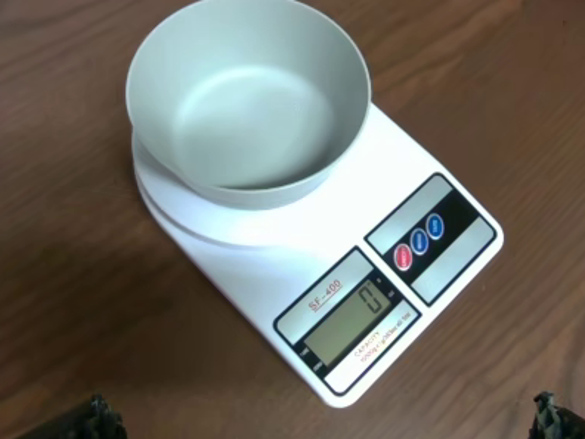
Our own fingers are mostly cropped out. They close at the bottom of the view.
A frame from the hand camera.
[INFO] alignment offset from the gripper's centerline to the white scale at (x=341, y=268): 1 centimetre to the right; 5 centimetres down
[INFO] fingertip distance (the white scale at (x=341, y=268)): 18 centimetres
